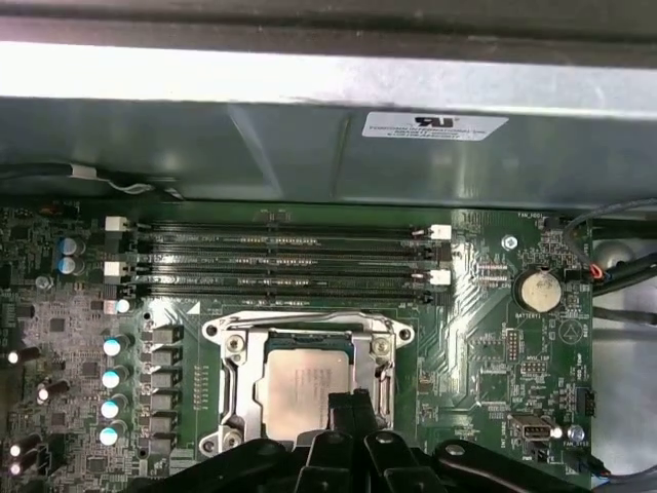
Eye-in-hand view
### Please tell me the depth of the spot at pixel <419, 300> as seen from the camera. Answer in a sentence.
The photo places the spot at pixel <419, 300> at a depth of 197 millimetres.

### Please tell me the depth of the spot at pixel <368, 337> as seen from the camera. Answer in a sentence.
The photo places the spot at pixel <368, 337> at a depth of 193 millimetres.

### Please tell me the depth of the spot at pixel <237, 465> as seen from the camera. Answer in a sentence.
The photo places the spot at pixel <237, 465> at a depth of 98 millimetres.

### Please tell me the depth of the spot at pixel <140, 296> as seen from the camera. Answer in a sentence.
The photo places the spot at pixel <140, 296> at a depth of 194 millimetres.

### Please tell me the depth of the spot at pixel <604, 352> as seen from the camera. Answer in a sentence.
The photo places the spot at pixel <604, 352> at a depth of 218 millimetres.

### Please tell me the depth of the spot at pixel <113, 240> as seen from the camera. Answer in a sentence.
The photo places the spot at pixel <113, 240> at a depth of 181 millimetres.

